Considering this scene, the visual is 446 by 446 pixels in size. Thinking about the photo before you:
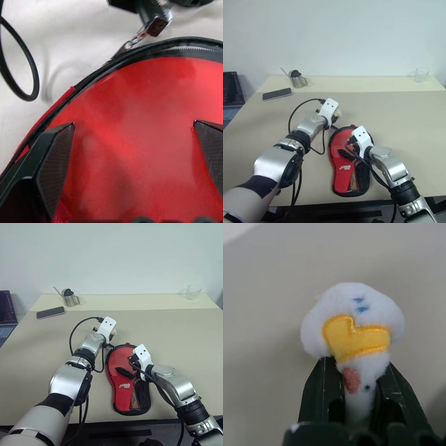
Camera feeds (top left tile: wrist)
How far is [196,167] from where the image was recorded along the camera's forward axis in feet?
0.31

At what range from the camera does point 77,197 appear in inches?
3.67

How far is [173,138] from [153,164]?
0.063 feet

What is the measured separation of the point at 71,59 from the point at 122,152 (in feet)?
0.37

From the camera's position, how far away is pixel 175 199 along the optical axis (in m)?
0.09

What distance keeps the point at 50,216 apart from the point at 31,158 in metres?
0.02

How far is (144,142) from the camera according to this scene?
0.11m

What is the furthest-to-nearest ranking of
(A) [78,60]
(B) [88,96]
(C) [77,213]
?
1. (A) [78,60]
2. (B) [88,96]
3. (C) [77,213]

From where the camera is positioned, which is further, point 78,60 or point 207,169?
point 78,60

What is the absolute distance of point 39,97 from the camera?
15.9cm

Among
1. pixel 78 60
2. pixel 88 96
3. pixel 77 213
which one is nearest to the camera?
pixel 77 213

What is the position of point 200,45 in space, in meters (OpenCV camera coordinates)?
(0.065, -0.048, 0.132)

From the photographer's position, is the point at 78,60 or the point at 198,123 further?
the point at 78,60

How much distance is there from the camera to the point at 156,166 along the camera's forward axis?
98 mm

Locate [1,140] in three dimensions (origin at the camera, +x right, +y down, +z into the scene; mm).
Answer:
(-85, 22, 142)

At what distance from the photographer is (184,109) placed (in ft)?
0.37

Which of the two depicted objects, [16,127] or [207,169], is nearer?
[207,169]

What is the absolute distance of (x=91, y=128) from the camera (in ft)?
0.37

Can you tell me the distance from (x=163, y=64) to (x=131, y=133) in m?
0.06

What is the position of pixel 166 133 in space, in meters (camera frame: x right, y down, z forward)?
(0.032, 0.013, 0.107)

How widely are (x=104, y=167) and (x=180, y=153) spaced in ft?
0.14

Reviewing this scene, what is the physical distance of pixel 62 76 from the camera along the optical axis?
16.9 cm

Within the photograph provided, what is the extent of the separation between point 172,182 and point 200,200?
15mm
